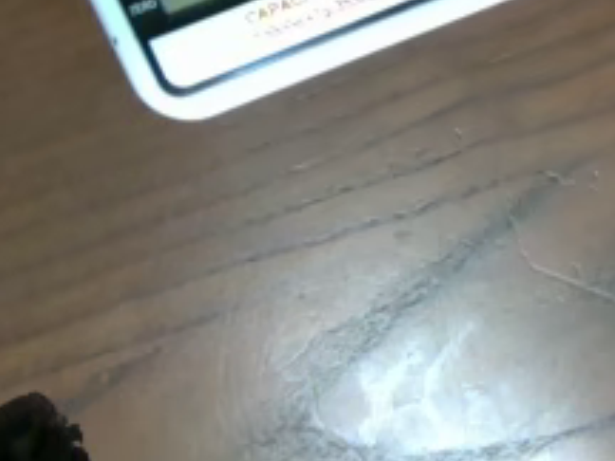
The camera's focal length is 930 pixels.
Need to know how much deeper pixel x=548, y=414 is than pixel x=308, y=41. I need it in metres. Format: JSON
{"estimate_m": 0.040}

Is pixel x=439, y=61 at less than 0.4 meters from the camera? Format: JSON
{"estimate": true}

Estimate depth: pixel x=41, y=453. I need it in metres. Format: JSON
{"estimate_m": 0.104}

What's the distance from my viewpoint to pixel x=214, y=18 in metres? Format: JSON
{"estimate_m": 0.203}

Less than 0.09 meters from the camera: is that where pixel x=177, y=49 is? Format: JSON
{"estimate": false}

Tell me the distance from the camera to pixel x=605, y=52. I need it in metres. Format: JSON
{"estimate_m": 0.222}

